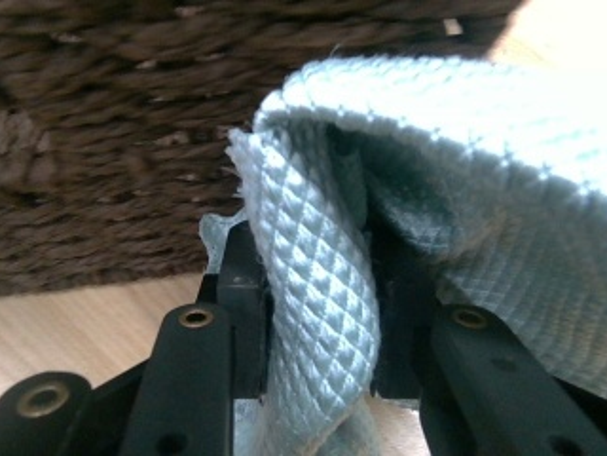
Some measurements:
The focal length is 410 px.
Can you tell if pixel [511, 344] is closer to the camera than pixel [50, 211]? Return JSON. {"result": true}
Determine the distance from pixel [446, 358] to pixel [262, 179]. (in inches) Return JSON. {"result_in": 1.6}
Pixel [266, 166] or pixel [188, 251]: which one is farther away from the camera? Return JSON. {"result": "pixel [188, 251]"}
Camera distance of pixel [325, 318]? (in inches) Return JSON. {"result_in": 2.7}
